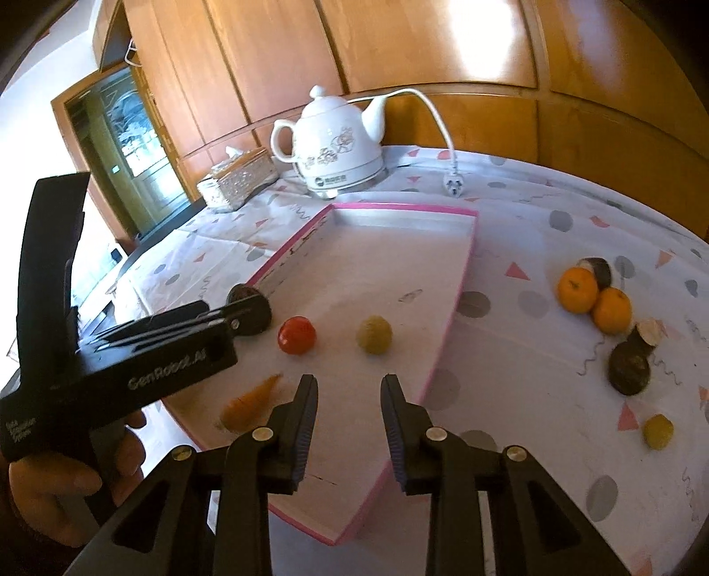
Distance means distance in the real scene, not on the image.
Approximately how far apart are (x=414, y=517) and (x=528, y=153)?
50.1 cm

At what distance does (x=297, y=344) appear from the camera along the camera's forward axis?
0.659 feet

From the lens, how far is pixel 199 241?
0.482 metres

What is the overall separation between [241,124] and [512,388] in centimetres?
93.2

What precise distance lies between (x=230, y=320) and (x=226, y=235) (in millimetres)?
393

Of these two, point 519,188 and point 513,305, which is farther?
point 519,188

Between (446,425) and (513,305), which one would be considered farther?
(513,305)

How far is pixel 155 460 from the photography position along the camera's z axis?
0.552ft

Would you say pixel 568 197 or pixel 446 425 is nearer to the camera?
pixel 446 425

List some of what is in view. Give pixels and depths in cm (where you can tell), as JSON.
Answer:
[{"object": "small yellow fruit", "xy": [657, 432]}, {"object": "orange fruit", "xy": [578, 290], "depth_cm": 15.9}]

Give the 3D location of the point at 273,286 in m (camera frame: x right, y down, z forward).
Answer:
(-0.079, -0.023, 0.280)

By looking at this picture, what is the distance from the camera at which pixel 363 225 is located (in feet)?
1.074

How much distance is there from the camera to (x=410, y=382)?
0.172 meters

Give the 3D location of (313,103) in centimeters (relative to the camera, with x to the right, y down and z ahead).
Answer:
(-5.8, -34.0, 35.5)

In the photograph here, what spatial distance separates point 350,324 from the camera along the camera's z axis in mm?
221

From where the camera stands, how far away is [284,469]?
0.064m

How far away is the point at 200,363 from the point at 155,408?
0.656 feet

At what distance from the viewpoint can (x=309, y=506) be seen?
5.06 inches
